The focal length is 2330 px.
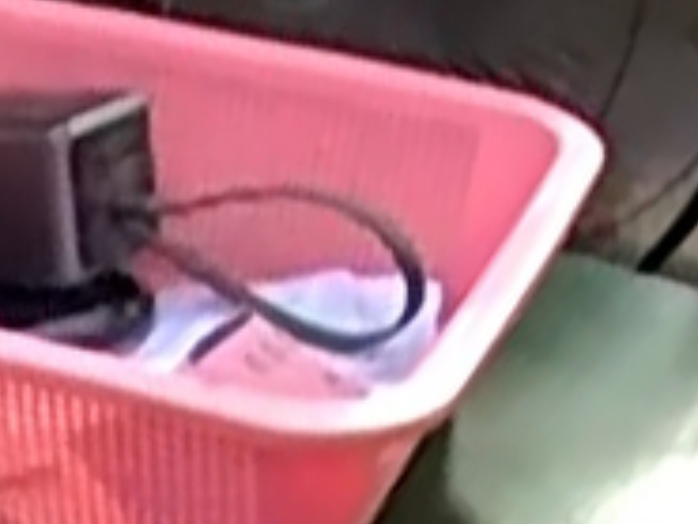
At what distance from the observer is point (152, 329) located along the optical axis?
2.170 feet

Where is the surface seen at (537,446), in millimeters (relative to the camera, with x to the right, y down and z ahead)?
(52, 52, 656)

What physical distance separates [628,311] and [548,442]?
0.092 metres

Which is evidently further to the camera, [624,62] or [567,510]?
[624,62]

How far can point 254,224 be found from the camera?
0.697 meters

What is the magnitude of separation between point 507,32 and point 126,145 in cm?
24.8

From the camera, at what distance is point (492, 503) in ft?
2.078

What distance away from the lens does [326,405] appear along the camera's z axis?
54.1 centimetres

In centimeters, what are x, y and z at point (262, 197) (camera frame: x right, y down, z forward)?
(-2.6, -1.9, 69.2)

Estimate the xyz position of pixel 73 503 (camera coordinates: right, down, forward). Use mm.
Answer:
(-67, 59, 562)

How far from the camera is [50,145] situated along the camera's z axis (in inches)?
25.09

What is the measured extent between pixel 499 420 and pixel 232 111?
0.124 metres

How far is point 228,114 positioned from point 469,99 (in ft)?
0.250

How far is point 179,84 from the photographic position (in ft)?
2.317

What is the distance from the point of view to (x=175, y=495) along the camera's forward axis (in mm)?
544

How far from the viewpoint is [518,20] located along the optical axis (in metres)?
0.864

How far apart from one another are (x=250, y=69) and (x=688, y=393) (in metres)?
0.161

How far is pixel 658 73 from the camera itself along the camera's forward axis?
836mm

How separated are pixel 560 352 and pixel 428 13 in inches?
7.85
